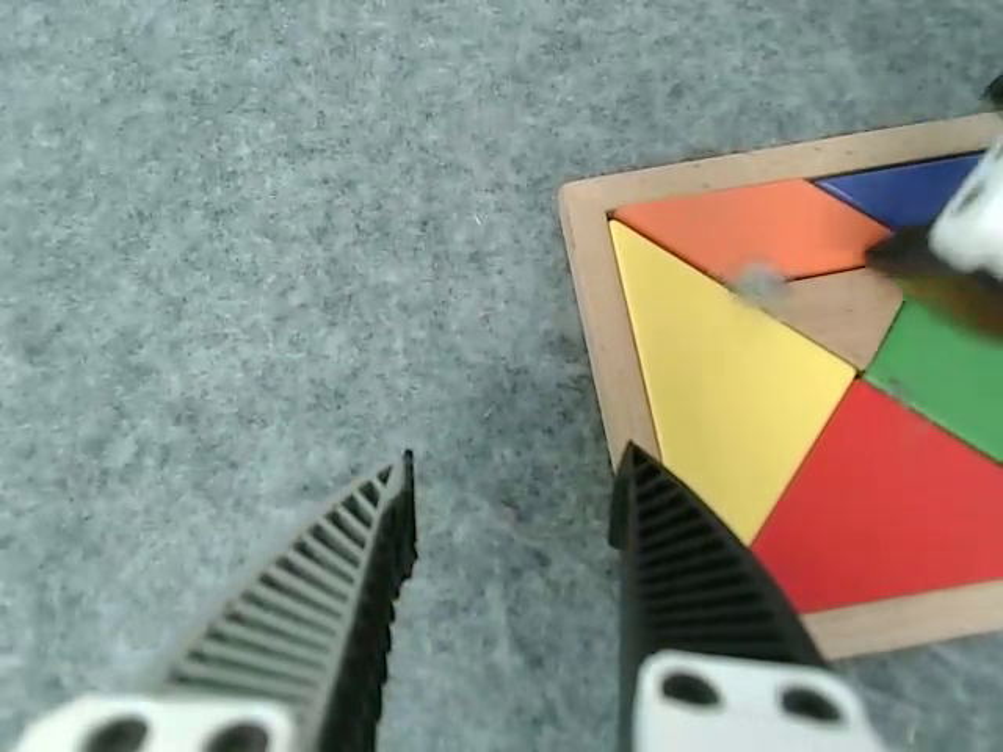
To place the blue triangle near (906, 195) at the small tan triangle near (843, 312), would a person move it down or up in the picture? down
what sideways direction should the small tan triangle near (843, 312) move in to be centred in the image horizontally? left
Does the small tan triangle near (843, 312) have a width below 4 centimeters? yes
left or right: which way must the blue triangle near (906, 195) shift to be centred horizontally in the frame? left
